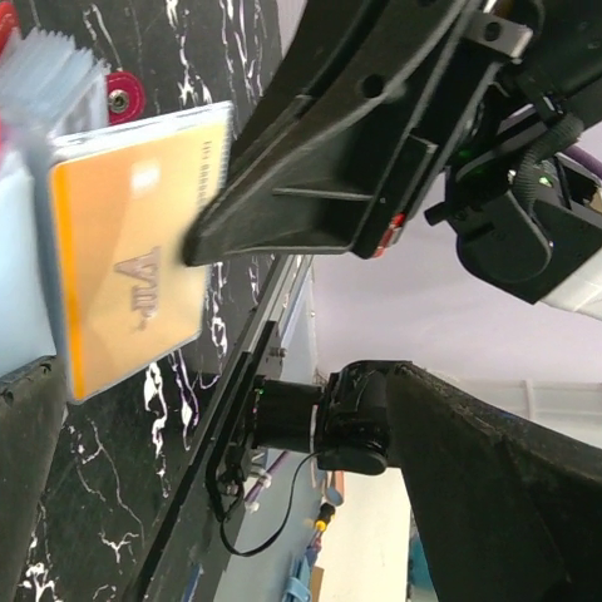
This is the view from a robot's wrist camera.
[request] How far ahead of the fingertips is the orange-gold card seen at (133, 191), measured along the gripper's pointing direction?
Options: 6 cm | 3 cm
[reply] 3 cm
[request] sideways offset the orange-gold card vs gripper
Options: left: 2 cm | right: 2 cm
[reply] left: 2 cm
